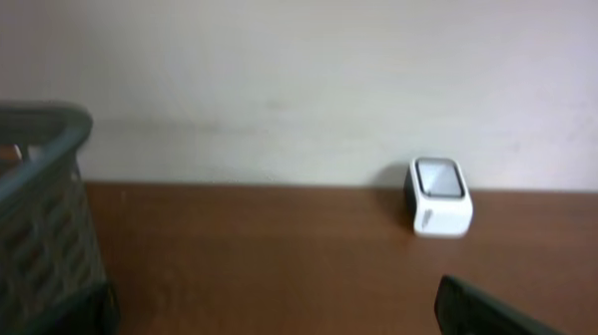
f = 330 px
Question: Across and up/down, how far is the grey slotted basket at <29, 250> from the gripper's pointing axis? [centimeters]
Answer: 17.7 cm left, 7.3 cm down

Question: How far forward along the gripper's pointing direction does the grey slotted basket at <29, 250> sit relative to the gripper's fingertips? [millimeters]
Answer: 111 mm

